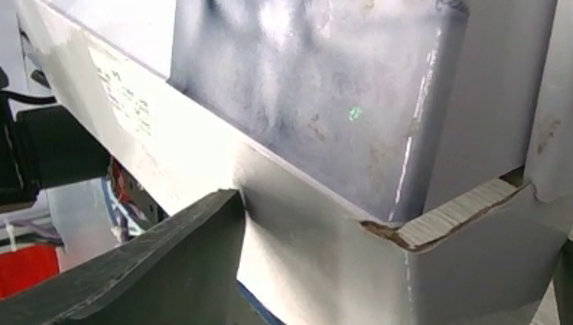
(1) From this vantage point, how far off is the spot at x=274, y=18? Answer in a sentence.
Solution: The camera is 4.8 inches from the spot at x=274, y=18.
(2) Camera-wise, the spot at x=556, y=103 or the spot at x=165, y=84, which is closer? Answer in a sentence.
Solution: The closer one is the spot at x=556, y=103.
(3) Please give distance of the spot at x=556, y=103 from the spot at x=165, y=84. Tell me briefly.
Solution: Straight line: 4.0 inches.
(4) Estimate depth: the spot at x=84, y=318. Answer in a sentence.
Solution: That's 3.4 inches.
